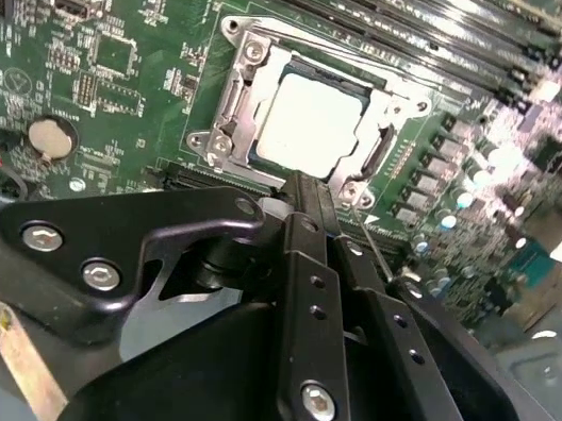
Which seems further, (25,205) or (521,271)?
(521,271)

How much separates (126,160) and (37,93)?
0.162 ft

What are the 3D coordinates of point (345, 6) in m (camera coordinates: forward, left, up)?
(0.176, -0.026, 0.084)

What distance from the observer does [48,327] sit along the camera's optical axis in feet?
0.225

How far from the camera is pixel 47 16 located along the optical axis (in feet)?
0.586

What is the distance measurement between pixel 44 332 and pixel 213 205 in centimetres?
4.8

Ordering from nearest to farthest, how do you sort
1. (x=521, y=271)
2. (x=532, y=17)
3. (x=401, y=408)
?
(x=401, y=408) → (x=532, y=17) → (x=521, y=271)

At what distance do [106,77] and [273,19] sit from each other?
3.13 inches

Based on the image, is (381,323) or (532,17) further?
(532,17)

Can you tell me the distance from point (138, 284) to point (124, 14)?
0.148 m

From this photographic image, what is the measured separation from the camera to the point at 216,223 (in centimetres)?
10.0

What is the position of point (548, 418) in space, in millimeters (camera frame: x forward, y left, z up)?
(86, -55, -43)

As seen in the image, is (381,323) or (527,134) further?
(527,134)

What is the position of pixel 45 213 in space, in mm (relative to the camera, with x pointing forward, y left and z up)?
(76, 43, 0)

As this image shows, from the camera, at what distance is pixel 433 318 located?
10.7 cm

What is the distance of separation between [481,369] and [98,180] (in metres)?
0.196

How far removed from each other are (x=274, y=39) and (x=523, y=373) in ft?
0.656

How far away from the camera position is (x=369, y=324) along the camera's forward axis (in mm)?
91

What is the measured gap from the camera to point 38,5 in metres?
0.176

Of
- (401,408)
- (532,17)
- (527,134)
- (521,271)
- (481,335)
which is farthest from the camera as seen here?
(481,335)

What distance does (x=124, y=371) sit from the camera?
2.41 inches

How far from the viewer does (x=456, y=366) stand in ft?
0.317

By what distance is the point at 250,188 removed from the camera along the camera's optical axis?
223mm
